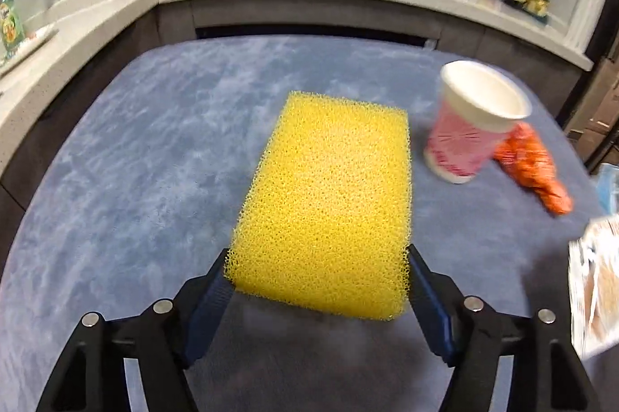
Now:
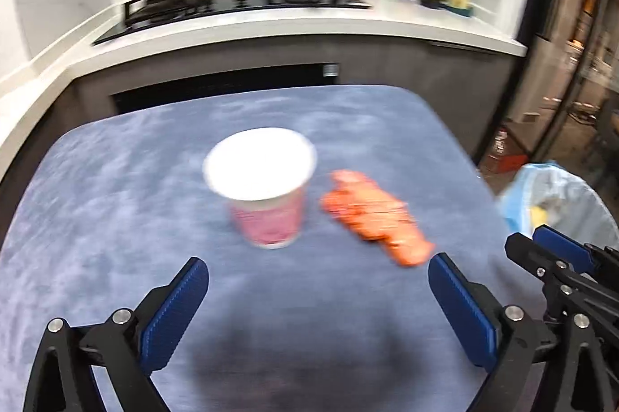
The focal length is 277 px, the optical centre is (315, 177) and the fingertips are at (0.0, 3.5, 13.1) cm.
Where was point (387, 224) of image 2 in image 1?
[550, 174]
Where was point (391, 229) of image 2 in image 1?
[552, 179]
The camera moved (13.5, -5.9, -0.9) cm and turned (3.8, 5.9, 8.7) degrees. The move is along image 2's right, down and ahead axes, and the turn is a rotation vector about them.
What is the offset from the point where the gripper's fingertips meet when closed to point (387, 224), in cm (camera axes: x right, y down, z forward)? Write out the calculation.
Match in image 1: (550, 174)
Lens distortion: too large to triangulate
Depth ≈ 21.7 cm
Right of the camera ≈ 5.8 cm
Down from the camera ≈ 3.9 cm
Offset = (right, down, depth) - fingertips = (5.8, 3.9, 21.7) - (0.0, 3.5, 13.1) = (5.8, 0.4, 8.6) cm
Would closing now pinch that exact spot? no
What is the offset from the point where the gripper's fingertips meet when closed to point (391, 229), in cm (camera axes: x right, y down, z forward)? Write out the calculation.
Match in image 1: (552, 179)
Lens distortion: too large to triangulate
Depth ≈ 21.9 cm
Right of the camera ≈ 6.2 cm
Down from the camera ≈ 4.3 cm
Offset = (right, down, depth) - fingertips = (6.2, 4.3, 21.9) - (0.0, 3.5, 13.1) = (6.2, 0.8, 8.8) cm
Would closing now pinch that exact spot? no
